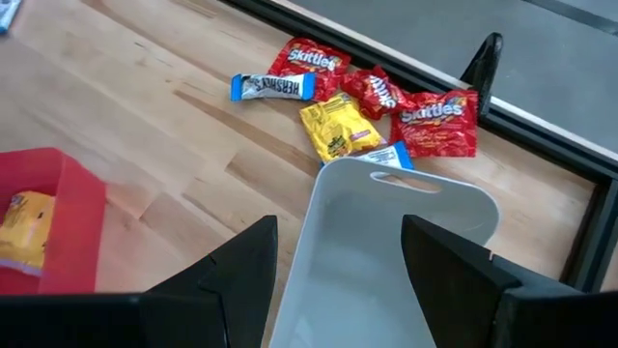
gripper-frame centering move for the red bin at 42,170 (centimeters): left by 28.0, then down by 4.8
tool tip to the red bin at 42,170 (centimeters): 34.1
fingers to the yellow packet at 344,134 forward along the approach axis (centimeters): 21.8
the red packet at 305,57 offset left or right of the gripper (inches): left by 0.9
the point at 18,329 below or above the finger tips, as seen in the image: below
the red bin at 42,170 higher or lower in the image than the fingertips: higher
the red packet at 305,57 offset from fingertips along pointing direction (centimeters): 28.9
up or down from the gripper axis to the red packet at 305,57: up
